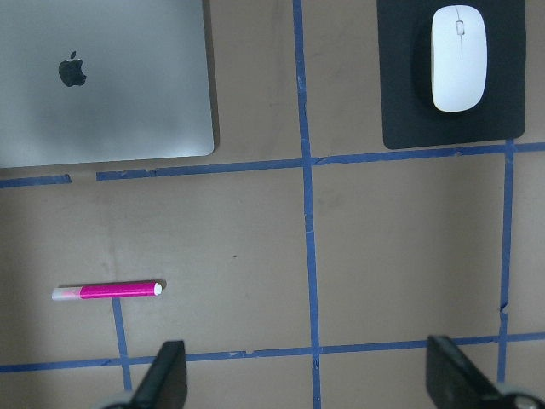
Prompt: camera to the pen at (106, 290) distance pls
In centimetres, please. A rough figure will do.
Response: Seen from the camera, the pen at (106, 290) lies at a depth of 49 centimetres.

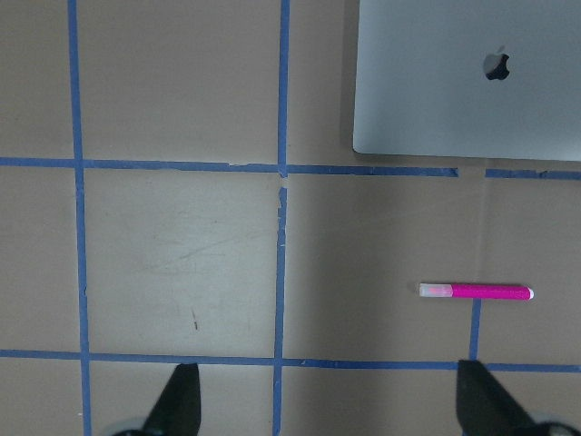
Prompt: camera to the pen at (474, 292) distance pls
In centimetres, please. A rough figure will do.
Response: Seen from the camera, the pen at (474, 292) lies at a depth of 50 centimetres.

